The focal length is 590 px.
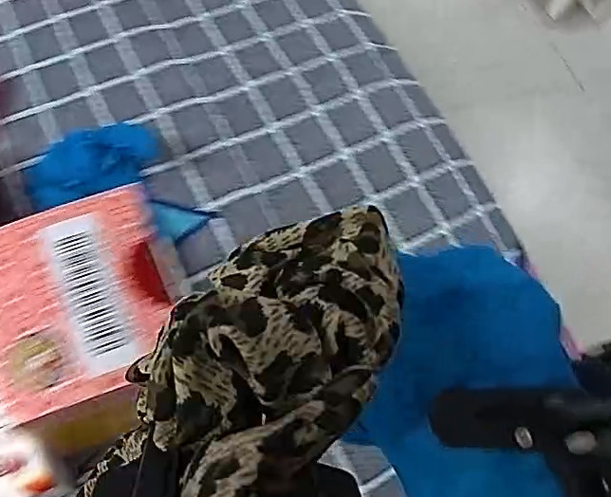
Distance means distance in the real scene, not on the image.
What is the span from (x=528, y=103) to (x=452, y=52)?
0.233 metres

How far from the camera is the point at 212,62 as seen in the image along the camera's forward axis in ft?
1.464

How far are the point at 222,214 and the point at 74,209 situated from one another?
18.5 centimetres

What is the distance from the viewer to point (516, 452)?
0.163 meters

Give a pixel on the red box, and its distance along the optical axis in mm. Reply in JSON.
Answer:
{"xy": [65, 303], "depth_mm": 198}

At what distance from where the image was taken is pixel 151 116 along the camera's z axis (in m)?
0.411

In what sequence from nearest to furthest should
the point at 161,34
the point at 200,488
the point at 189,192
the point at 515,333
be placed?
the point at 200,488
the point at 515,333
the point at 189,192
the point at 161,34

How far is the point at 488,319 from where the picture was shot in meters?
0.161

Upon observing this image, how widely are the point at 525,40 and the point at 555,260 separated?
2.211ft

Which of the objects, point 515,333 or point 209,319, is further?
point 515,333

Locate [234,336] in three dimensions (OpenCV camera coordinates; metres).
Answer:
(-0.011, 0.013, 0.087)

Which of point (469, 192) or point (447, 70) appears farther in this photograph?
point (447, 70)

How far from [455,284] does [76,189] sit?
26.9 cm

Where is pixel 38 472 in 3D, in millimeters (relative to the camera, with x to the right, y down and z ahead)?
(-126, 108, 244)

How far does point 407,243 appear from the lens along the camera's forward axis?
421mm

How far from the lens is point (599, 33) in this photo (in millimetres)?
1648

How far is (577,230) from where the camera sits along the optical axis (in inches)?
49.56

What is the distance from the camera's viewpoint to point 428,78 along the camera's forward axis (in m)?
1.315
